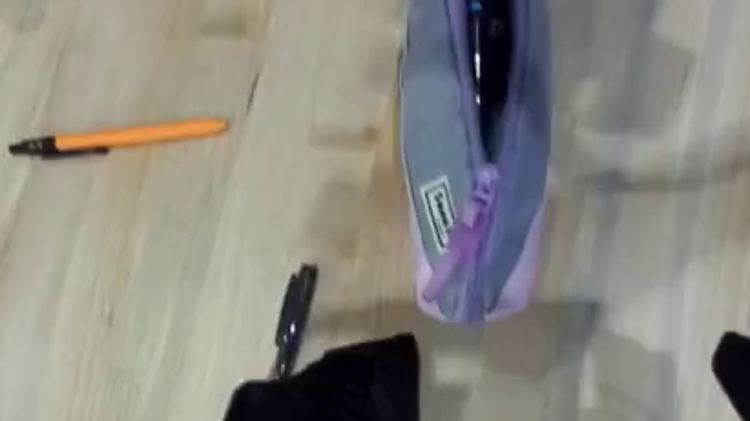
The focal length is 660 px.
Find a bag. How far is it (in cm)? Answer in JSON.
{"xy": [477, 195], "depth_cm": 32.5}
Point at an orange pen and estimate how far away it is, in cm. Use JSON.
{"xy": [70, 144], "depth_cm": 43.6}
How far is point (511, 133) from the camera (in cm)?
34.5
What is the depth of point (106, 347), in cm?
43.0
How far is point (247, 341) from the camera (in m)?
0.424
